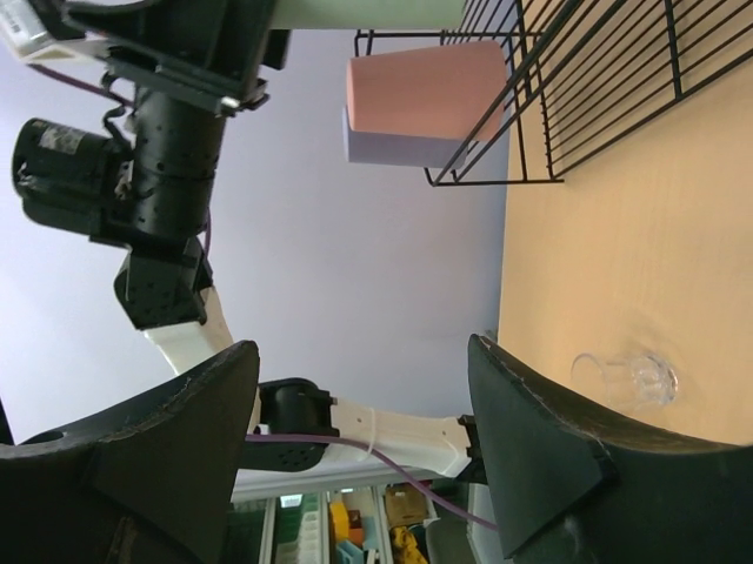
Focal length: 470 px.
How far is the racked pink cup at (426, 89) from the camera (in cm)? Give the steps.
Real size ≈ 7.3 cm
Opposite edges: (422, 50), (432, 136)
Size in pixels = sqrt((432 - 422)^2 + (136 - 50)^2) = 87 px
Distance = focal length * real size / size in pixels = 470 * 7.3 / 87 = 39.4 cm
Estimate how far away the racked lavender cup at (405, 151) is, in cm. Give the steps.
Real size ≈ 11.8 cm
Opposite edges: (344, 134), (447, 163)
Size in pixels = sqrt((447 - 344)^2 + (163 - 134)^2) = 107 px
Distance = focal length * real size / size in pixels = 470 * 11.8 / 107 = 51.8 cm
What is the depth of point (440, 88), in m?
0.388
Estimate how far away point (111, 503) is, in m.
0.067
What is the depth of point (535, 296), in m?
0.683
